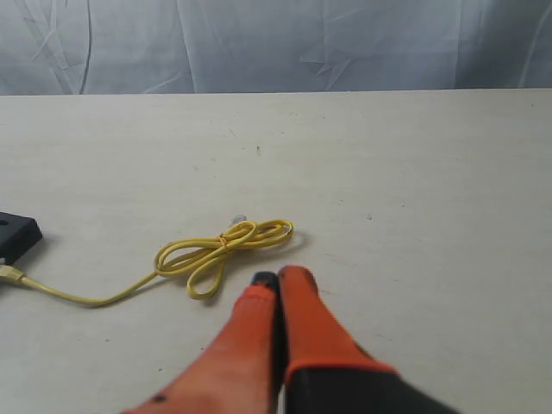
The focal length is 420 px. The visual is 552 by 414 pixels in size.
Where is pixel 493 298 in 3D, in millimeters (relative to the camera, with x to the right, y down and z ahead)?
(164, 82, 321)

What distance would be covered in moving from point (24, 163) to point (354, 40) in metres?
0.53

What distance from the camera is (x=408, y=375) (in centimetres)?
27.4

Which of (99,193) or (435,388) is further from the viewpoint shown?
(99,193)

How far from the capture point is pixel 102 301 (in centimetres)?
33.1

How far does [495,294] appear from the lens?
324 mm

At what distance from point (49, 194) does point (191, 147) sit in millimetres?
165

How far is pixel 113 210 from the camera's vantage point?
43.0cm

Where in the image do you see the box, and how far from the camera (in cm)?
(17, 234), 37.1 cm

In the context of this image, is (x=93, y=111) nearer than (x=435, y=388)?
No

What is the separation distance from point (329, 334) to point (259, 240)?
11.13 inches

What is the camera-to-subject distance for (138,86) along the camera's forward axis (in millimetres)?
819

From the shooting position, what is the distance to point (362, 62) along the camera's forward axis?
2.428 feet

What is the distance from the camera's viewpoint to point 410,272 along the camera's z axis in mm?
346

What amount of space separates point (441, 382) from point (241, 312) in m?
0.23

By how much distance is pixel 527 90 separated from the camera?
620mm

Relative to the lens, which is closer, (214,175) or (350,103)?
(214,175)

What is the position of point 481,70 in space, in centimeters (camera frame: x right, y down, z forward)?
(35.1, -20.2, 72.6)
